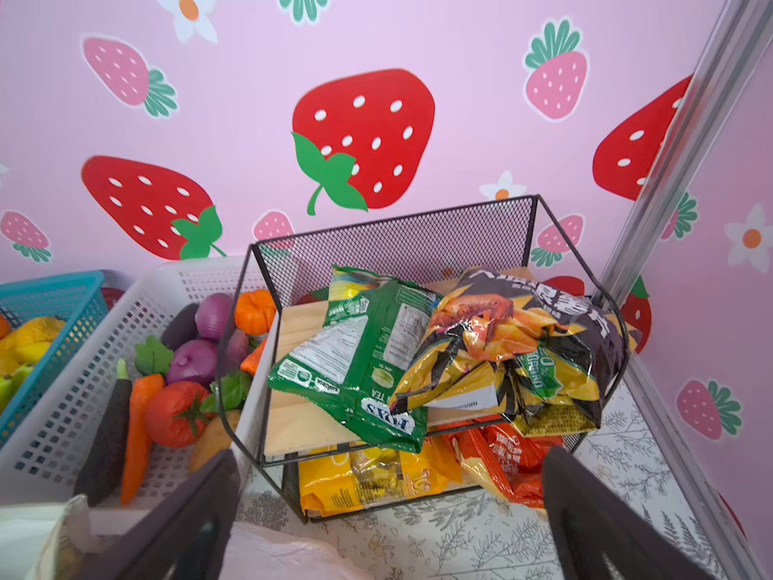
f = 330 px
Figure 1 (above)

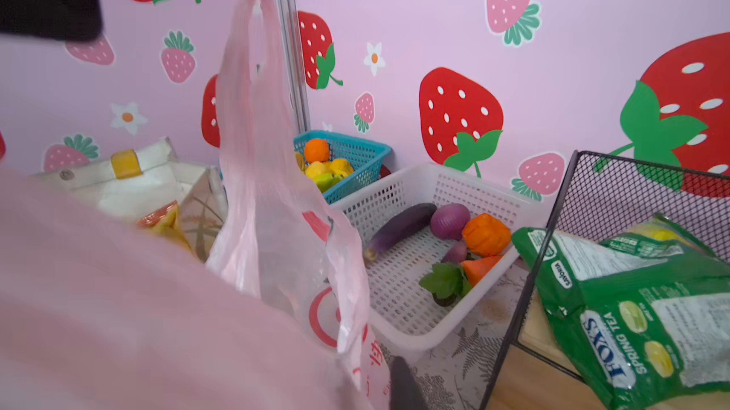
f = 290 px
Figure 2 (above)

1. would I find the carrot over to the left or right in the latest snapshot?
right
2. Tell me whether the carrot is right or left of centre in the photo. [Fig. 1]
left
